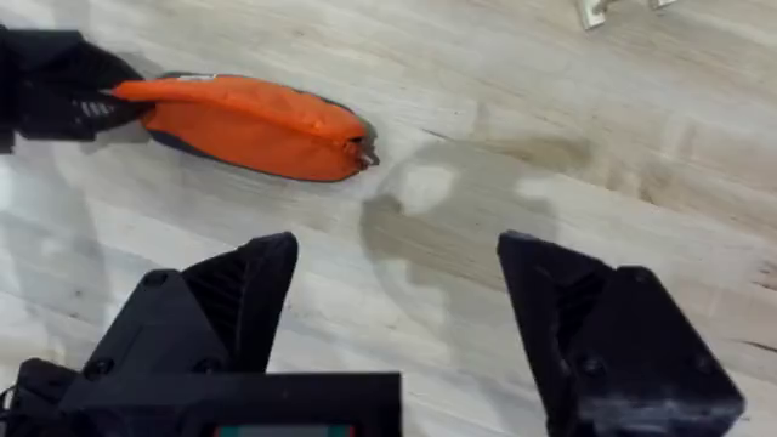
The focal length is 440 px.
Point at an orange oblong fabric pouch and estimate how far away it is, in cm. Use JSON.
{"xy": [262, 126], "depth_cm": 39.5}
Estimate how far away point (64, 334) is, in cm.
50.3
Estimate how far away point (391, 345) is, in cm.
47.9
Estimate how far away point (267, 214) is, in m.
0.477
